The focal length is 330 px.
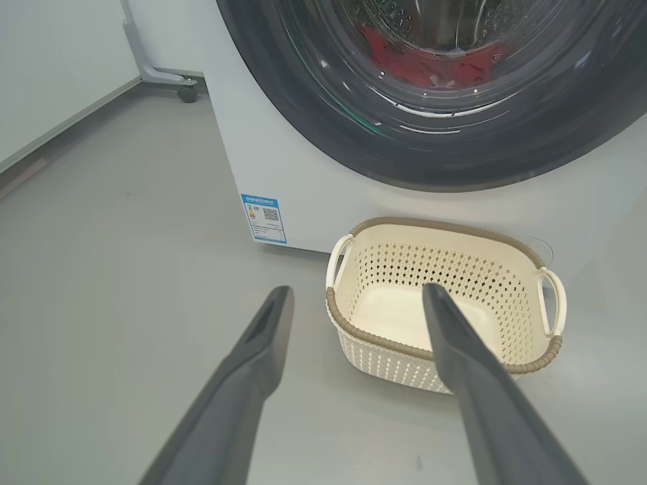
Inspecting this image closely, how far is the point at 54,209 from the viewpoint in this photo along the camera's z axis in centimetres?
76.7

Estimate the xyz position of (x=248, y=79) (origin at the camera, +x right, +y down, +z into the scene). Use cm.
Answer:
(-9.2, -20.2, 42.7)

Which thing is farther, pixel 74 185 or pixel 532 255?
pixel 74 185

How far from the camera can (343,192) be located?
50.7cm

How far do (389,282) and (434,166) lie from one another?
0.813 feet

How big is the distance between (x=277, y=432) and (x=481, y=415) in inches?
16.92

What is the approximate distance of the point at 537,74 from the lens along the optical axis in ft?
1.134

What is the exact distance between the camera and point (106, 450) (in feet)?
1.362

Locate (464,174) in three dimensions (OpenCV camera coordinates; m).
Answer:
(0.166, -0.081, 0.378)

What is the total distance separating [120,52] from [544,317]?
1.262 metres

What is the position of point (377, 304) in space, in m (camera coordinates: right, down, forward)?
(0.094, 0.106, 0.559)

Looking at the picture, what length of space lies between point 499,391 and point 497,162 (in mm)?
358

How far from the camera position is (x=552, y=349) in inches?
13.28

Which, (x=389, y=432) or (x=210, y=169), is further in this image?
(x=210, y=169)

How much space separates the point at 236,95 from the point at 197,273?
326 millimetres

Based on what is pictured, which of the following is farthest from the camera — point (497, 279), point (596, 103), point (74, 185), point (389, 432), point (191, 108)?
point (191, 108)

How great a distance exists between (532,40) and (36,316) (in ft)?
2.668

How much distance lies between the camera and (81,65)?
909 mm

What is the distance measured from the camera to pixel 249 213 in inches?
23.57

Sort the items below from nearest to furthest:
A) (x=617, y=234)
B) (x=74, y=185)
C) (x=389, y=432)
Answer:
(x=389, y=432) < (x=617, y=234) < (x=74, y=185)

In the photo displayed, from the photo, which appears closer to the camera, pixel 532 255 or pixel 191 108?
pixel 532 255

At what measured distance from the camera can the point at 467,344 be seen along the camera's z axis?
79 millimetres

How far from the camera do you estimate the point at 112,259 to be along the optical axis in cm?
65.6
